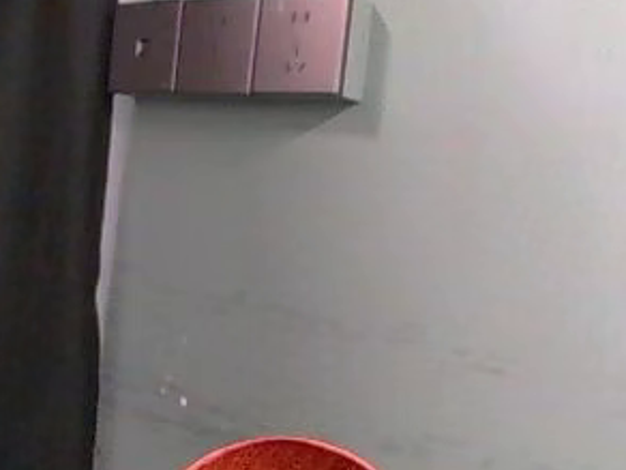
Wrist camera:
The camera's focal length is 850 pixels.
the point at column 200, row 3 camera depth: 0.753 metres
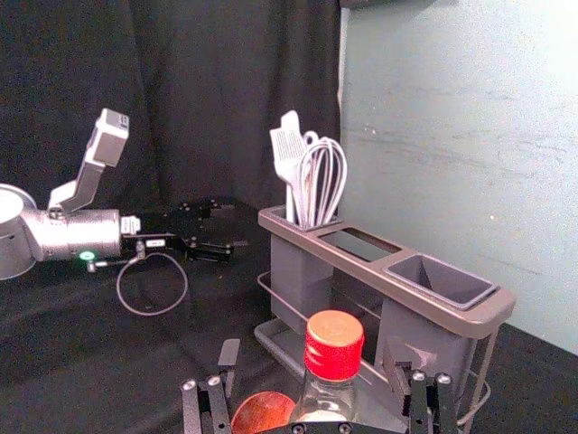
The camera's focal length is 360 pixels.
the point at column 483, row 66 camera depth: 0.686 metres
